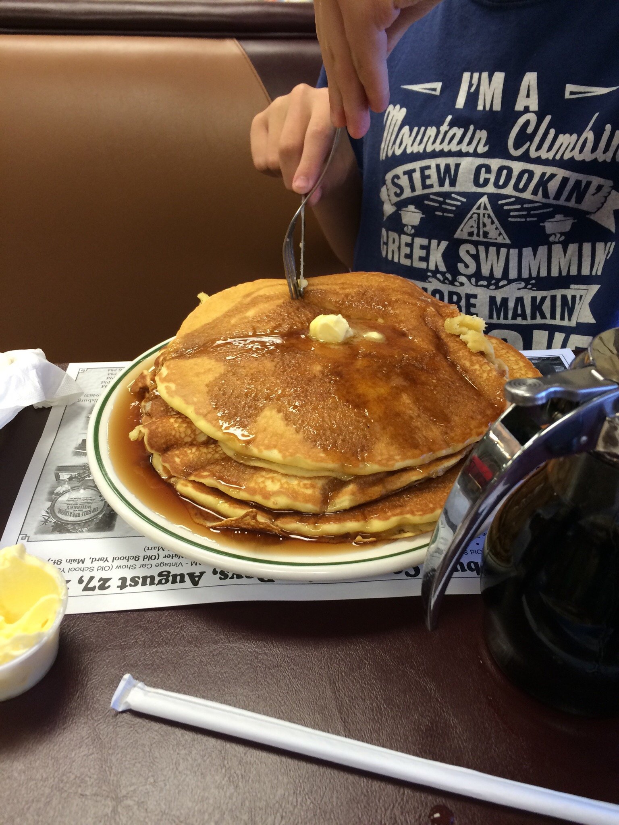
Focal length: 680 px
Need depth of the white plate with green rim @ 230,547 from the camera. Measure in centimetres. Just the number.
33.9
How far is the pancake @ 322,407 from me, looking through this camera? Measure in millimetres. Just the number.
371
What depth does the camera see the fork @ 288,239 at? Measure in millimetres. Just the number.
466
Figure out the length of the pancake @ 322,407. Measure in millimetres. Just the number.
231
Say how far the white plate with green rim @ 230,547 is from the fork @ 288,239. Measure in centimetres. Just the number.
22.6
